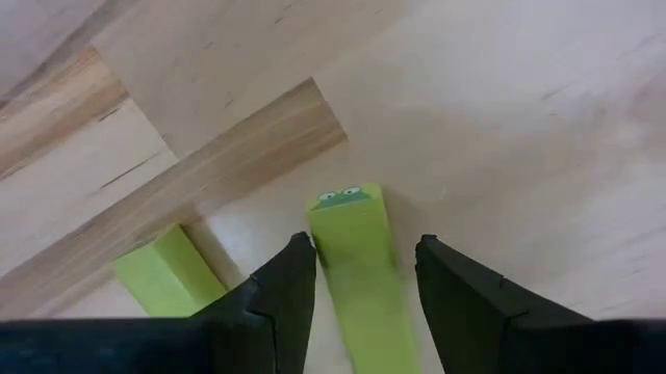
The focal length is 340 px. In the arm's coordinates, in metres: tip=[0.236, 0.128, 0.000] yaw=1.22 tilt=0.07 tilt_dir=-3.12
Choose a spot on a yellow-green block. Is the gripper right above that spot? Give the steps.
Yellow-green block: pixel (358, 271)
Spot straight below the gripper: (367, 249)
Gap right in the image ≈ -0.003 m
Gap up in the image ≈ -0.006 m
Image right, in the arm's axes = (cos(yaw), sin(yaw)) = (cos(1.22), sin(1.22)) = (0.344, 0.939)
Image up, in the arm's axes = (-sin(yaw), cos(yaw)) = (-0.939, 0.344)
Move = gap right × image right + gap up × image up = -0.003 × (0.344, 0.939) + (-0.006) × (-0.939, 0.344) = (0.005, -0.005) m
Target = tip + move = (0.236, 0.128) + (0.005, -0.005) = (0.241, 0.123) m
Length of the move = √(0.005² + (-0.005)²) = 0.007 m
Lined up (within 0.02 m)? 0.007 < 0.02, so yes
